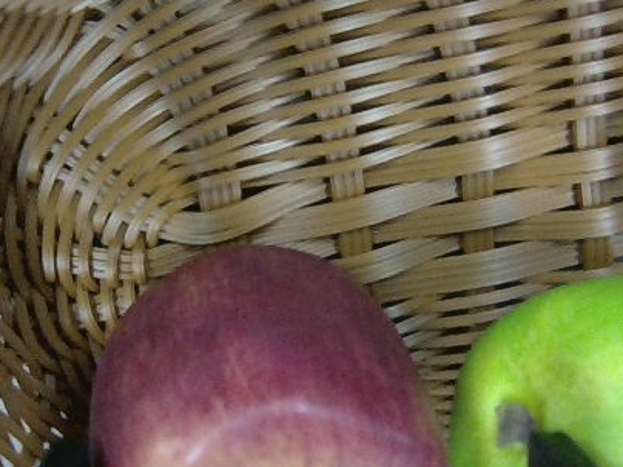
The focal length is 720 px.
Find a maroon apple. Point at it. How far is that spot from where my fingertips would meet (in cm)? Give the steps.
Where the fingertips would meet: pixel (304, 453), depth ≈ 16.0 cm
Maroon apple: pixel (264, 423), depth ≈ 12.8 cm
Forward = object depth - fingertip depth = 12.8 - 16.0 = -3.2 cm
Right of the fingertips ≈ -1.0 cm
Down from the fingertips ≈ -1.7 cm
Distance = sqrt(forward^2 + right^2 + down^2) = sqrt((-3.2)^2 + (-1.0)^2 + (-1.7)^2) = 3.8 cm
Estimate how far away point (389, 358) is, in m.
0.145
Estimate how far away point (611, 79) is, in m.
0.180
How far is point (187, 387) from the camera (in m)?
0.134
